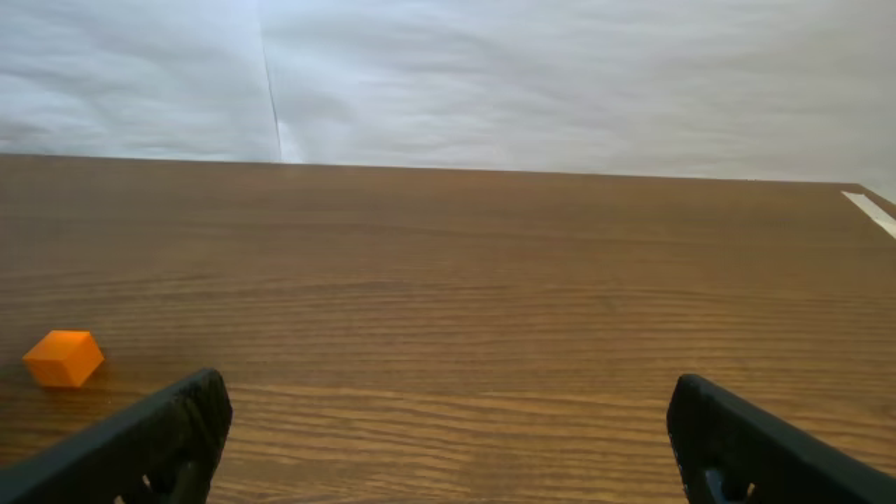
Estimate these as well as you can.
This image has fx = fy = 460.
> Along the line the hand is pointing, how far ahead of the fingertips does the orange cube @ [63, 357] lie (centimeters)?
Approximately 15.1 cm.
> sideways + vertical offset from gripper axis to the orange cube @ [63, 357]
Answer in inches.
Left by 9.9 in, then down by 4.9 in.
